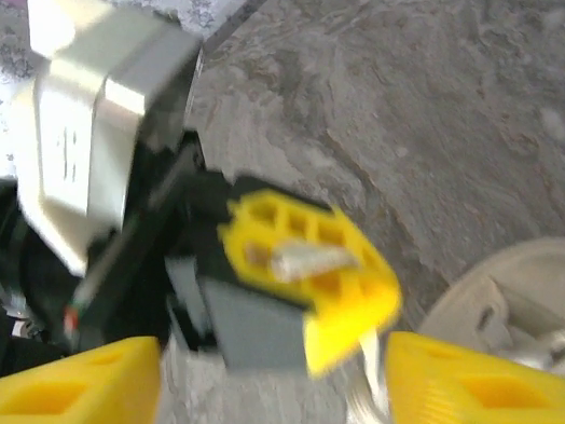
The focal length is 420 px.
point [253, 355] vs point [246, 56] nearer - point [253, 355]
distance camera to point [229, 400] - 347mm
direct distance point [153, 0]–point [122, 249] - 562mm
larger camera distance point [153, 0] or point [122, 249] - point [153, 0]
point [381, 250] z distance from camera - 342mm
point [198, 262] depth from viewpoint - 130mm
